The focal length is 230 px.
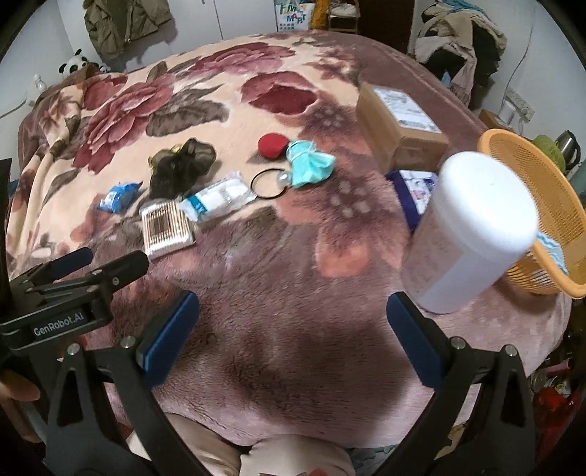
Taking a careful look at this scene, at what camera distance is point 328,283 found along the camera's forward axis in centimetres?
22.8

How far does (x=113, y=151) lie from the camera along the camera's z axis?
1.466ft

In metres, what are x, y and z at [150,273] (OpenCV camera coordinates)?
(-0.193, 0.056, 0.267)

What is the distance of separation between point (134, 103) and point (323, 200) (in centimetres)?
77.2

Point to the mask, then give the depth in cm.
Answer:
[310, 164], 27.0 cm

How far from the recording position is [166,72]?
26.63 inches

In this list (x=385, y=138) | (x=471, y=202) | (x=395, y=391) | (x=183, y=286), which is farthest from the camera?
(x=385, y=138)

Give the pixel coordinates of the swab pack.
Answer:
(167, 228)

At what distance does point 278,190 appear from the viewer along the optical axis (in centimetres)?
29.5

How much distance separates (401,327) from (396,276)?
0.497 ft

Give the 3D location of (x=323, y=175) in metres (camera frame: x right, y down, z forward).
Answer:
(0.042, -0.070, 0.269)

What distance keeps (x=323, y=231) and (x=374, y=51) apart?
2.341 feet

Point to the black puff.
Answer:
[182,167]

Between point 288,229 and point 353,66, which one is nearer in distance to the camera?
point 288,229

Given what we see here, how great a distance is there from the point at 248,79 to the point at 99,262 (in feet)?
1.791

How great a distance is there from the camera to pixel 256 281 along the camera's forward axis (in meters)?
0.242

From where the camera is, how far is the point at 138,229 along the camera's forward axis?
281 mm

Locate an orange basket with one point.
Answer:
(549, 204)

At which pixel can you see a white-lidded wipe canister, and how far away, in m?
(472,234), 0.108 m

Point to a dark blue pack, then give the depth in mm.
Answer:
(415,192), 256 mm

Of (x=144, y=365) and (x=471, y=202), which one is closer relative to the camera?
(x=144, y=365)

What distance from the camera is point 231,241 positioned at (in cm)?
26.9

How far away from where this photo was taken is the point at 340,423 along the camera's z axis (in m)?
0.151
